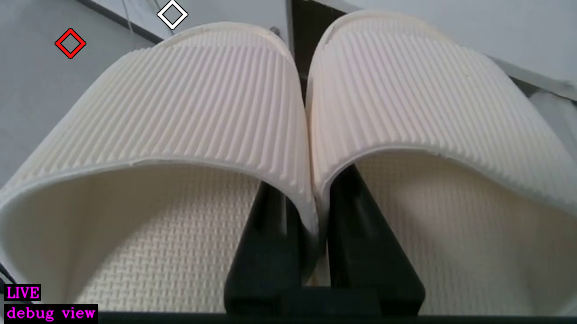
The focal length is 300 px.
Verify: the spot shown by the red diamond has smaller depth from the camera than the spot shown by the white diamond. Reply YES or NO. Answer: NO.
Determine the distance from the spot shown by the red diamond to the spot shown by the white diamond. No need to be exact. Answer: They're about 0.8 metres apart.
